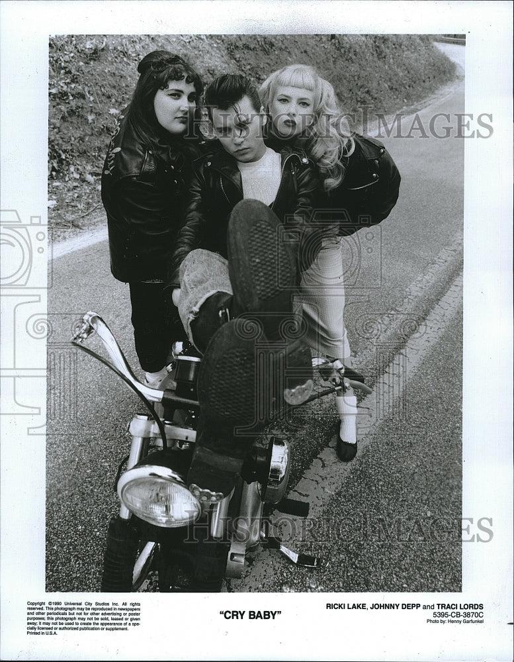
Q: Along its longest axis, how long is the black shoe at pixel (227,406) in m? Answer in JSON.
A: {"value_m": 0.34}
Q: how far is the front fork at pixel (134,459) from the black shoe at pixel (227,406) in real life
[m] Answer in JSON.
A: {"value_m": 0.37}
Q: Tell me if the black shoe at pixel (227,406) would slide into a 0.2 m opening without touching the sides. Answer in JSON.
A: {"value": true}
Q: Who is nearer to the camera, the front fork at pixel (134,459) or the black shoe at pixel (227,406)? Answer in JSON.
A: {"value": "black shoe"}
